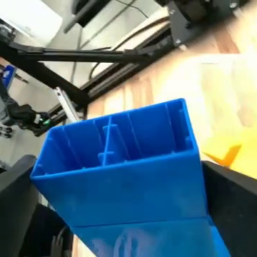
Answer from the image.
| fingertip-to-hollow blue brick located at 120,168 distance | 2.7 cm |
